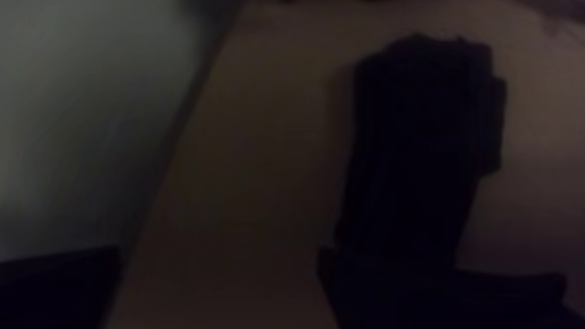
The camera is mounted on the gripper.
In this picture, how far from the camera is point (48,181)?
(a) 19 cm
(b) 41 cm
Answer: b
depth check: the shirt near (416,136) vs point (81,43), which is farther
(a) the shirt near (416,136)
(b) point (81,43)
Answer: b
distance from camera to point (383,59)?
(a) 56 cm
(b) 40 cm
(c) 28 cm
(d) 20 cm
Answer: b
